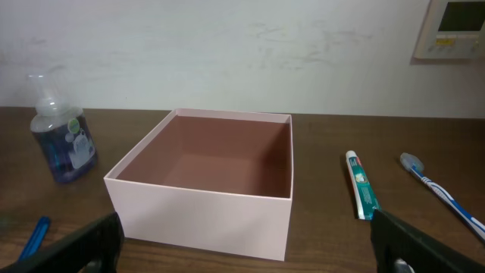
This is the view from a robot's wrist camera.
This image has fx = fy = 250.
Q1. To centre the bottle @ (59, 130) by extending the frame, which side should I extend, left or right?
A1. Left

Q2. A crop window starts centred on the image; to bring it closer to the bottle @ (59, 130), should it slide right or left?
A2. Left

